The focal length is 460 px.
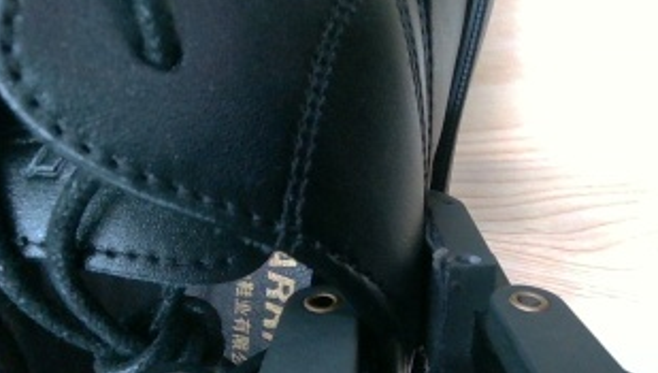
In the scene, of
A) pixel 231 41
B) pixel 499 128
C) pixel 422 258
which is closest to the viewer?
pixel 231 41

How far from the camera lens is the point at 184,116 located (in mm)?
57

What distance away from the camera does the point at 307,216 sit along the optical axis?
6.5 centimetres

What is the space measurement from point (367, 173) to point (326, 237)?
12 mm

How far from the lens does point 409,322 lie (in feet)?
0.27

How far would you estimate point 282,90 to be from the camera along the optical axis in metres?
0.06

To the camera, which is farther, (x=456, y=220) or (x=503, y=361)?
(x=456, y=220)

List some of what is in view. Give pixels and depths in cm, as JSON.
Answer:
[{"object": "wooden table", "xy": [552, 205], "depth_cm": 21.5}]

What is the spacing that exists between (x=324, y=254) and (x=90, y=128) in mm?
33

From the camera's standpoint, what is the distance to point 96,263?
0.06 meters

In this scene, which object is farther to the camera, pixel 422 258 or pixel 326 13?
pixel 422 258

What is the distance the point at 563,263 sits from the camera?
0.22m

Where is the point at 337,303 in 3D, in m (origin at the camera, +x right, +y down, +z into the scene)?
(0.002, 0.019, 0.075)

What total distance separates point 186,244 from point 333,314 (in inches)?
0.99

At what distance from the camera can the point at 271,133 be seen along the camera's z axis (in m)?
0.06

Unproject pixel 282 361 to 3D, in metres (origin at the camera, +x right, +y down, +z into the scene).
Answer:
(-0.006, 0.023, 0.062)

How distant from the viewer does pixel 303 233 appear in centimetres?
6.4

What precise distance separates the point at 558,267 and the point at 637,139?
2.69 inches
